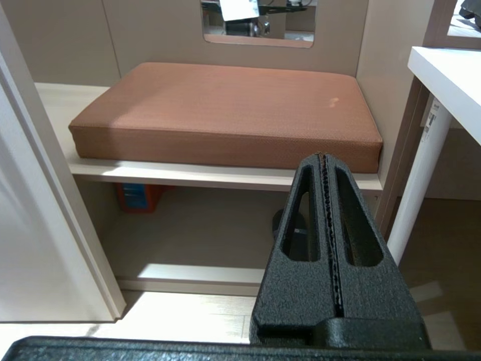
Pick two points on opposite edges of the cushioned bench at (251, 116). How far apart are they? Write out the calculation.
True size ≈ 65.5 cm
Opposite edges: (85, 108), (375, 123)
Size in the image = √((375 - 85)² + (123 - 108)²) = 290 px
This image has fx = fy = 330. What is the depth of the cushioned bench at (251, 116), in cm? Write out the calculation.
Depth = focal length × true size / size in the image = 330 × 65.5 / 290 = 74.5 cm
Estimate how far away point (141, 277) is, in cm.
90.0
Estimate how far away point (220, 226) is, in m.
1.056
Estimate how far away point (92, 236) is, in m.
0.722
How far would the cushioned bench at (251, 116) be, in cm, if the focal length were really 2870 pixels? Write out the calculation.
Depth = focal length × true size / size in the image = 2870 × 65.5 / 290 = 648.2 cm
